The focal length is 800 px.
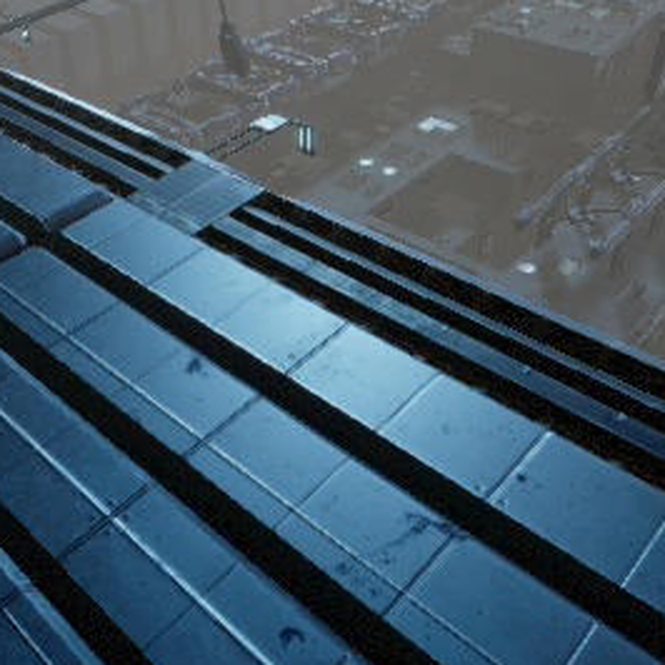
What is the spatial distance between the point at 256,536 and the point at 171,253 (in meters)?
2.72

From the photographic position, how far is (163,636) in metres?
4.08

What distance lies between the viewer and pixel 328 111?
37.4m

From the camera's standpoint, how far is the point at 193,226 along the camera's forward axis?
294 inches

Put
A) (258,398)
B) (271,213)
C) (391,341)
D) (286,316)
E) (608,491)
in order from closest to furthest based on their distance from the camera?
(608,491) → (258,398) → (286,316) → (391,341) → (271,213)

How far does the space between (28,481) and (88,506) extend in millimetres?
446

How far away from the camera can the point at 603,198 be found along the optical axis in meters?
32.8

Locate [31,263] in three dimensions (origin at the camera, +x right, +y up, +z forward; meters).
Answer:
(-2.51, 0.58, 6.33)

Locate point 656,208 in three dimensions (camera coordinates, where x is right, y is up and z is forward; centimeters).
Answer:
(1114, 450, 3001)

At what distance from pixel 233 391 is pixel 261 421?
12.7 inches

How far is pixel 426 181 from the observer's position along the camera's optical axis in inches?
1388

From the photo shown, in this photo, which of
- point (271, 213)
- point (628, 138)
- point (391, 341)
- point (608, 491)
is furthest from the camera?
point (628, 138)

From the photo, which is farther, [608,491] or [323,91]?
[323,91]

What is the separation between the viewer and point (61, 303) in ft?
19.5

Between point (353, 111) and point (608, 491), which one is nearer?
point (608, 491)

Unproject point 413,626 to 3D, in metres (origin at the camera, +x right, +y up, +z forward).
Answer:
(0.37, -1.44, 4.19)

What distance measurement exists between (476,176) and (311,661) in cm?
3301

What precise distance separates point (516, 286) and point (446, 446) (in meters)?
24.5

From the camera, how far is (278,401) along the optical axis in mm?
5512

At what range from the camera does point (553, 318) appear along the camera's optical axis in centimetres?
686

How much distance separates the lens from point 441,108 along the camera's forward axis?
38.6 m

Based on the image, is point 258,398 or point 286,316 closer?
point 258,398

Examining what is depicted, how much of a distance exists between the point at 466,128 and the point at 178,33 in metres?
26.7
